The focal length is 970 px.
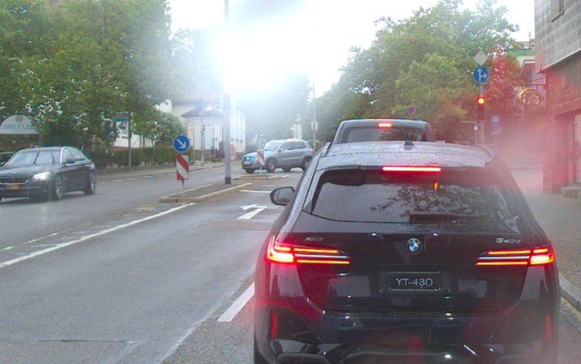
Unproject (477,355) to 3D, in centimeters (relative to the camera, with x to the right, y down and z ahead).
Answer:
(102, 91, 523)

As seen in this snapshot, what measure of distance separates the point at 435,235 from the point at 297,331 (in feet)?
2.96

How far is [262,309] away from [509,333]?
1.35m

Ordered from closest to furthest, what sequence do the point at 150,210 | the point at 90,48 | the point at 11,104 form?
1. the point at 150,210
2. the point at 11,104
3. the point at 90,48

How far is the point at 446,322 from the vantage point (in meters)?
5.19

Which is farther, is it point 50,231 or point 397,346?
point 50,231

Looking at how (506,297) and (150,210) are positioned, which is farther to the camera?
(150,210)

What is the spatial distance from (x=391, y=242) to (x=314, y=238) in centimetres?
42

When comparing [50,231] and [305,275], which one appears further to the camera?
[50,231]

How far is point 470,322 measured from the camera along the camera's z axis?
520 cm

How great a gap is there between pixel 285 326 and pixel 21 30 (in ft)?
177

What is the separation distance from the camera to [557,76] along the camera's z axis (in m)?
25.2

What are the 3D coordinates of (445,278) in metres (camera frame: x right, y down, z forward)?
(0.84, 0.50, 5.23)

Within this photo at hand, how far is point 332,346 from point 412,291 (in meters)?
0.51

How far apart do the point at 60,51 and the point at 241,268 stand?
59506mm

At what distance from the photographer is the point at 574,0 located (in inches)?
869

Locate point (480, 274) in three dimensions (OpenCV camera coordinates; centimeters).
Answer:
(104, 48, 524)

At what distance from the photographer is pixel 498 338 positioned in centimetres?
516

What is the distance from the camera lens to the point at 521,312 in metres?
5.25

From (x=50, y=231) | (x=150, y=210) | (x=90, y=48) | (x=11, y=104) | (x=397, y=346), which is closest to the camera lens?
(x=397, y=346)

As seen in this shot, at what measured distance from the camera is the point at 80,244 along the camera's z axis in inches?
574

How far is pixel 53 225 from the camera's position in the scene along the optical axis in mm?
18610

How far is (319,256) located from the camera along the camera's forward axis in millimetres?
5348
